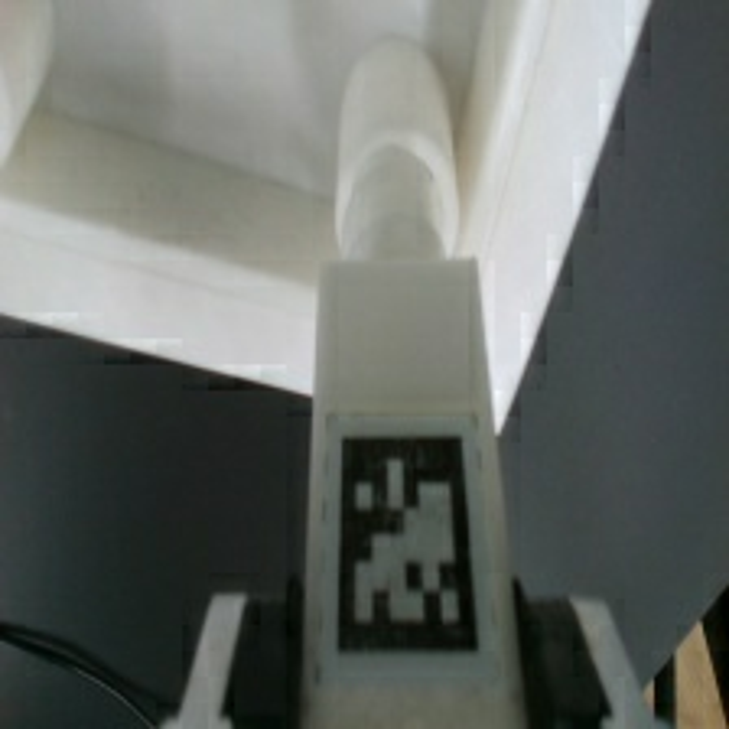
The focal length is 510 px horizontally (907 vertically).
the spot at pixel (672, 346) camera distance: 19.5 cm.
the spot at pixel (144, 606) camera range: 29.0 cm.
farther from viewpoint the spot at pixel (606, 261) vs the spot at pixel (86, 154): The spot at pixel (606, 261).
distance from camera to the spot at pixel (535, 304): 15.0 cm.
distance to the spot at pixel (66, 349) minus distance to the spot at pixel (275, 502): -3.9 cm.
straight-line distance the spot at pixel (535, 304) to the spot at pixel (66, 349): 17.8 cm.
